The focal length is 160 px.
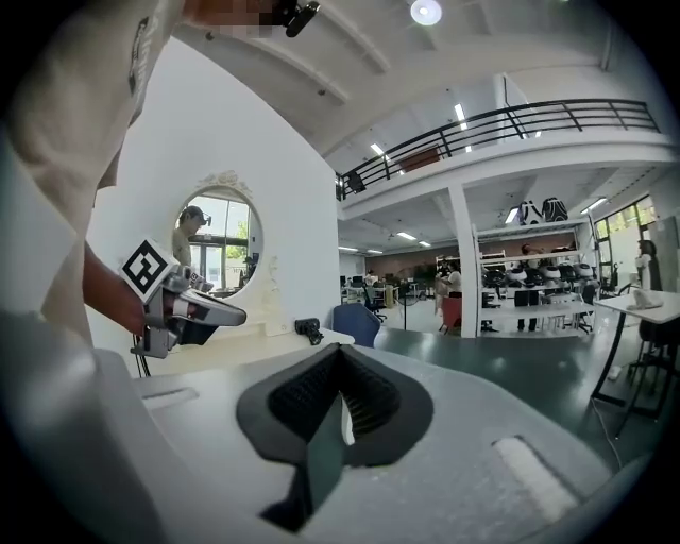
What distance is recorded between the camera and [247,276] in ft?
2.568

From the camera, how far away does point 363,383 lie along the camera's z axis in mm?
78

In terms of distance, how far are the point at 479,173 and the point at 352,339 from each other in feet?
9.068

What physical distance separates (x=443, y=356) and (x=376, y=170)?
3594 mm

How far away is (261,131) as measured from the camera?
0.801m

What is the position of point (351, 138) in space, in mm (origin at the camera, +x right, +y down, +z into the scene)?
(291, -3667, 3782)

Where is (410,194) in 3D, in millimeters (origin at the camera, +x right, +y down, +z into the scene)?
(1217, -1297, 2532)

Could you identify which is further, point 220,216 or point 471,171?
point 471,171

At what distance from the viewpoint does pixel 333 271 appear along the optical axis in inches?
49.85

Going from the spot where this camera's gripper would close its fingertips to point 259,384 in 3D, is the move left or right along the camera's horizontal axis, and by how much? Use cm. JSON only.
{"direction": "left", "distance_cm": 2.9}

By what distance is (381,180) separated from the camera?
3.058 meters

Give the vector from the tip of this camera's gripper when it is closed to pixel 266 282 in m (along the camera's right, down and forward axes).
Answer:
(-0.393, 0.016, 0.710)

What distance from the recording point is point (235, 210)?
2.434 feet

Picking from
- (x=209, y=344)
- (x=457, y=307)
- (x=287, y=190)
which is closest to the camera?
(x=209, y=344)

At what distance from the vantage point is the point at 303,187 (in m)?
1.063

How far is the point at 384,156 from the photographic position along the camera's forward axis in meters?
2.905

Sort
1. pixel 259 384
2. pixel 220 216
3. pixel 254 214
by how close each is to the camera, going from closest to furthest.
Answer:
pixel 259 384
pixel 220 216
pixel 254 214

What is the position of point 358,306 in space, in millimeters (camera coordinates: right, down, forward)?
(144, 300, 1272)

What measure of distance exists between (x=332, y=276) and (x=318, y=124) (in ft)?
15.112

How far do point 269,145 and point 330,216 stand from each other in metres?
0.695

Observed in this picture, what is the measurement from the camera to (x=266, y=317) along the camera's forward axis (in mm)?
775

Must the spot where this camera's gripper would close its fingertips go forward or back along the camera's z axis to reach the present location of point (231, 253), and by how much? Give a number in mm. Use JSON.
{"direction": "forward", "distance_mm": 623}

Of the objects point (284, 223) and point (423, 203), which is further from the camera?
point (423, 203)

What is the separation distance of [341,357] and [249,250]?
2.861 feet

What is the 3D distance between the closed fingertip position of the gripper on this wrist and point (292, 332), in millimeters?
754

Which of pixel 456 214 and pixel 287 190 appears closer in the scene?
pixel 287 190
